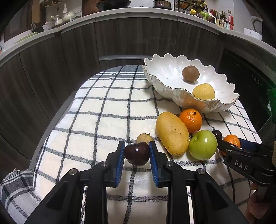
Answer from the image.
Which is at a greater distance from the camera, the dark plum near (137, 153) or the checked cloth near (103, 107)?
The checked cloth is the farther one.
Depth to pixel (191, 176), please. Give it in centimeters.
Somewhere near 6.2 cm.
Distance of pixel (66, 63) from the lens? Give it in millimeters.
Estimated at 752 mm.
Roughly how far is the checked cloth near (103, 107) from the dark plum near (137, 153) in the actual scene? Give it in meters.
roughly 0.165 m
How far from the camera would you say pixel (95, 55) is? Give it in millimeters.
Approximately 717 mm.
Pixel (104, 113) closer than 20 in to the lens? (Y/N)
Y
